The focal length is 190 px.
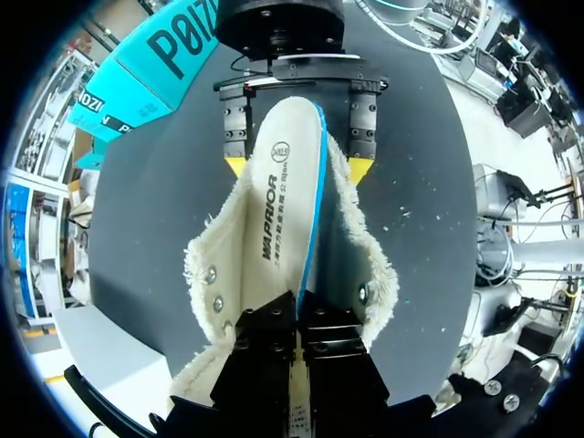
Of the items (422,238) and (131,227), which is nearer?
(422,238)

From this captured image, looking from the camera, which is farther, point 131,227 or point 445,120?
point 131,227

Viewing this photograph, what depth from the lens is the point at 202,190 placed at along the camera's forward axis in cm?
19.1

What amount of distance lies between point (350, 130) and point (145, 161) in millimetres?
285

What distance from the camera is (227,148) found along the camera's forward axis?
144mm

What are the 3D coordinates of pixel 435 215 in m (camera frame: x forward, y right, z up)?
(0.154, 0.137, 0.008)

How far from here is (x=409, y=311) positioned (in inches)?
5.84

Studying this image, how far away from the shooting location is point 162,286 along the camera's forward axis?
18.7cm

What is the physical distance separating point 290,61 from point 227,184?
0.132 m

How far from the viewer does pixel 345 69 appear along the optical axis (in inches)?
3.89

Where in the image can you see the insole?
[286, 196]

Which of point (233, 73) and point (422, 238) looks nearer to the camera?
point (422, 238)

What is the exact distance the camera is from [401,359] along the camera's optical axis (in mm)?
142

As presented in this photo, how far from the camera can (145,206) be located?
0.203 metres

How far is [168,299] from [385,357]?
0.253 meters

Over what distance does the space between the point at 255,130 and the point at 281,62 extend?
0.308 ft

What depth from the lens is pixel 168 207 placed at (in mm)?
196

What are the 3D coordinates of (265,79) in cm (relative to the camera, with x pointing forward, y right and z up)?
(11.7, -2.5, 11.2)
